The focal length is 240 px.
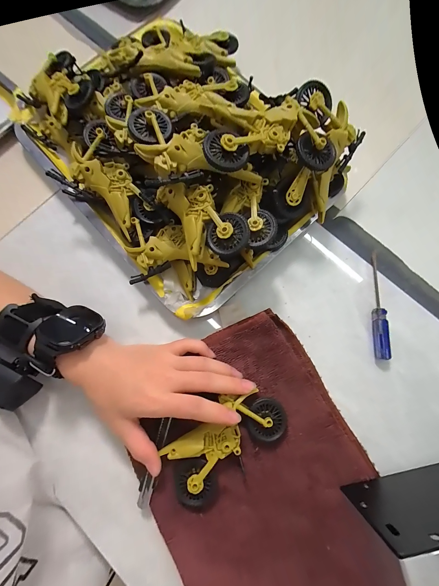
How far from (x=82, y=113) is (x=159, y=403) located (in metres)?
0.319

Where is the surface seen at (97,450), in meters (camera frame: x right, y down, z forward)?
(-0.122, 0.158, 0.239)

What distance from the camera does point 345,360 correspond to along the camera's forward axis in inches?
10.10

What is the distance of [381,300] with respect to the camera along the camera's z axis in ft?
0.860

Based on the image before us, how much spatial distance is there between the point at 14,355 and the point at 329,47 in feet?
1.929

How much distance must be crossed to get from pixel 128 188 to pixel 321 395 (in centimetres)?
28.7

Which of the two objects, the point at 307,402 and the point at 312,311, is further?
the point at 312,311

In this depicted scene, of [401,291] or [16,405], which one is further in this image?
[401,291]

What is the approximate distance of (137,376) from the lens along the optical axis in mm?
210

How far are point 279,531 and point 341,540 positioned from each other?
5.5cm

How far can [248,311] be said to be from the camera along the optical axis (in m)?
0.262

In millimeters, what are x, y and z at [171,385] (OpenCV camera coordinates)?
(-43, 82, 210)

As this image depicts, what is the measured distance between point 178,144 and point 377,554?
1.259 ft

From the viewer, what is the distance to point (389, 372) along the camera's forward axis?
9.89 inches

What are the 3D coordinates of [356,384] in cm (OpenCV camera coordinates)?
(14.3, 9.6, 25.0)

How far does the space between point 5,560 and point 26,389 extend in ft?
0.386

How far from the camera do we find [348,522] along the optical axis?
0.701 feet

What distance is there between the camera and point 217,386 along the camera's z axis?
8.50 inches

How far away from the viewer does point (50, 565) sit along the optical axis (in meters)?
0.222

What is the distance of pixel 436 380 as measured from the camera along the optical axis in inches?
9.67

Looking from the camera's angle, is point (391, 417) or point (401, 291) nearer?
point (391, 417)
